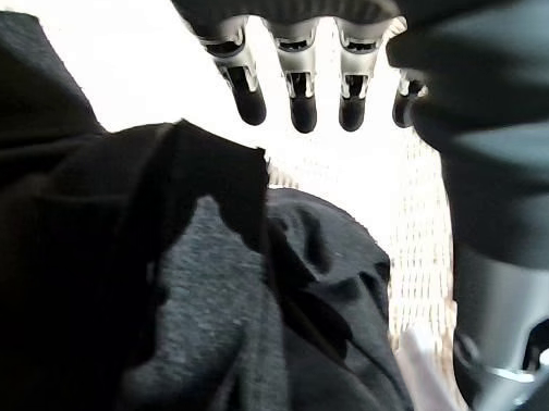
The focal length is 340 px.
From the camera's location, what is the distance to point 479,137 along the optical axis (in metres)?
0.057

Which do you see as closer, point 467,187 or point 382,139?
point 467,187

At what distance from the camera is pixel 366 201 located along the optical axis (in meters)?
0.294

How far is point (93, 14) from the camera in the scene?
217 mm

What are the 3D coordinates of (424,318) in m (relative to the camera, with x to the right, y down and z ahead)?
(0.115, 0.086, 0.251)

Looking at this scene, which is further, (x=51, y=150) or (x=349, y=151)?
(x=349, y=151)

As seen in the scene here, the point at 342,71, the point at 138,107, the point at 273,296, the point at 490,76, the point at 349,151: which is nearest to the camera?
the point at 490,76

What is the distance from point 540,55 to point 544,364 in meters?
0.077

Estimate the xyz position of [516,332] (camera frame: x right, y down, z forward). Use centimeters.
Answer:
(5.9, 3.1, 7.8)

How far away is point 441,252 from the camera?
0.262 m

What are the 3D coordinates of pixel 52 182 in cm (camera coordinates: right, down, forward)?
(-7.9, -0.8, 13.4)

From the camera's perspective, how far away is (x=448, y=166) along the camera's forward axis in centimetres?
6.7

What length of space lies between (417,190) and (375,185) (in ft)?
0.122

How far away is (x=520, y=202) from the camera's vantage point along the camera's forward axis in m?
0.060

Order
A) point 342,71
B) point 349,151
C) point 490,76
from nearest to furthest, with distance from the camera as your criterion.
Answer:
1. point 490,76
2. point 342,71
3. point 349,151

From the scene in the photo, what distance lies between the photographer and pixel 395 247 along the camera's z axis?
11.34 inches

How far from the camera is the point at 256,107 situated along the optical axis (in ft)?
0.483

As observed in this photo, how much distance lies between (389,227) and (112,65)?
0.235m

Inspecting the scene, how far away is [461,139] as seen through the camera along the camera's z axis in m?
0.059

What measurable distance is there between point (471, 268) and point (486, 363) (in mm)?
32

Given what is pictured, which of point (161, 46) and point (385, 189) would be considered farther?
point (385, 189)

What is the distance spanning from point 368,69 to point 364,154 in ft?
0.572
